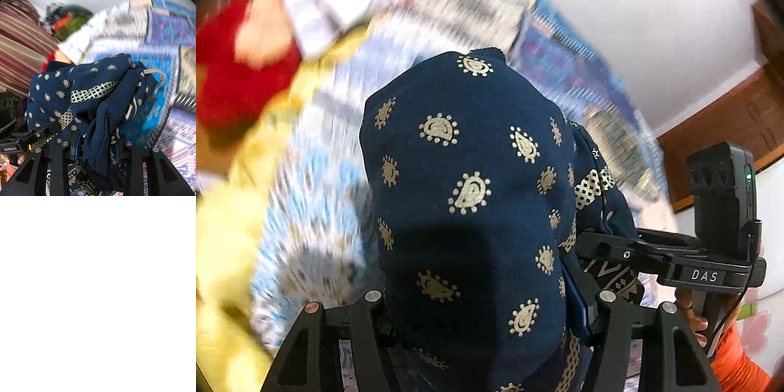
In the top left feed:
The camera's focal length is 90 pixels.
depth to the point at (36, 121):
131 millimeters
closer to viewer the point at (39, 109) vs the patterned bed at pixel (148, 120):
The point at (39, 109)
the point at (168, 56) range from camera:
152 millimeters
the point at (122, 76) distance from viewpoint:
111 millimeters
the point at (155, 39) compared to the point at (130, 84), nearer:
The point at (130, 84)
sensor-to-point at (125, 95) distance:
96 millimeters
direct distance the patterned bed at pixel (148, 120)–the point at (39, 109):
202 millimeters
